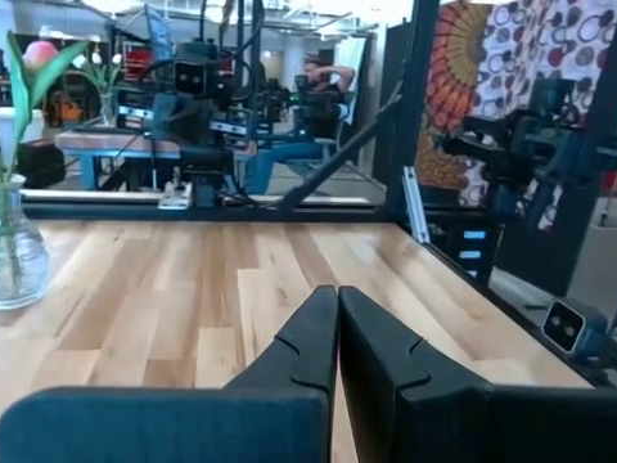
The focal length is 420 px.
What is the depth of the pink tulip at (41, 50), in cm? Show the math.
Physical size ≈ 3.5 cm
Edges: (26, 64), (50, 43)
Size in pixels = √((50 − 26)² + (64 − 43)²) = 32 px
Distance = focal length × physical size ÷ size in pixels = 420 × 3.5 ÷ 32 = 45.9 cm
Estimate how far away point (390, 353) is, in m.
0.070
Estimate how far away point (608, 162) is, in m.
0.730
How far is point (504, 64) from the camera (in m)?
2.657
